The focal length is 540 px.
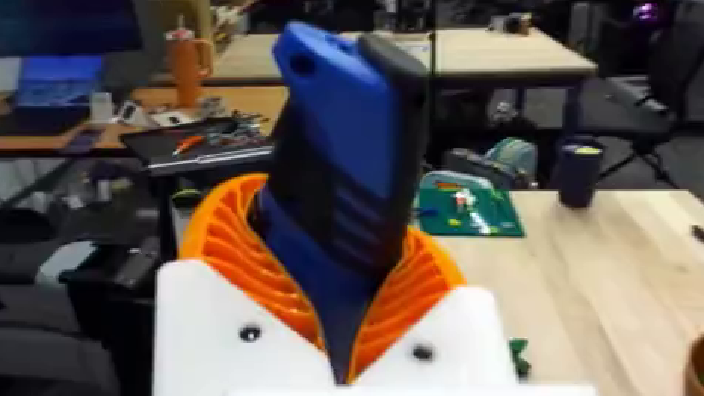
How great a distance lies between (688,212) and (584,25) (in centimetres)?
444.6

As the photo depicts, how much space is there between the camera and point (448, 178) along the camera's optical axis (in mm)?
1013

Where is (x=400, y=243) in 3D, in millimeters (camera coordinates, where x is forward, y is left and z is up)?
(170, -15, -14)

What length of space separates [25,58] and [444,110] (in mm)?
1778

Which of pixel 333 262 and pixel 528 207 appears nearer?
pixel 333 262

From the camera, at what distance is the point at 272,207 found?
0.567 ft

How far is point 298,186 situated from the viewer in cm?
16.8

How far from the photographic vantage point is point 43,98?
178.3cm

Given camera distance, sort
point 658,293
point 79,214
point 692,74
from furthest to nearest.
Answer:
point 79,214
point 692,74
point 658,293

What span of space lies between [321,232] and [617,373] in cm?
53.7

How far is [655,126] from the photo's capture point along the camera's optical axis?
8.003 ft

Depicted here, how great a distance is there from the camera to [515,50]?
2426 millimetres

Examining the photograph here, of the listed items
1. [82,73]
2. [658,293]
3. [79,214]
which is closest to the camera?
[658,293]

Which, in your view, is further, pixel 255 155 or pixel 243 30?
pixel 243 30

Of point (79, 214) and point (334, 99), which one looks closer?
point (334, 99)

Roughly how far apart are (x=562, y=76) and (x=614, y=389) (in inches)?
71.93

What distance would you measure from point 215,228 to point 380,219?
0.051 meters

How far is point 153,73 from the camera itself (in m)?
2.208

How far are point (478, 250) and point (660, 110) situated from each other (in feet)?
7.551

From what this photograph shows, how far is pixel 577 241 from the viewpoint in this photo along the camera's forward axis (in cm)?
82.0

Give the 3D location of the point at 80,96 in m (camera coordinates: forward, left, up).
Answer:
(1.768, 0.900, 0.336)

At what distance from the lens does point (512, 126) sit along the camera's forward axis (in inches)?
100.71

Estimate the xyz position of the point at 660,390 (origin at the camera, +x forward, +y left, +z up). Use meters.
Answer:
(0.563, -0.315, -0.197)
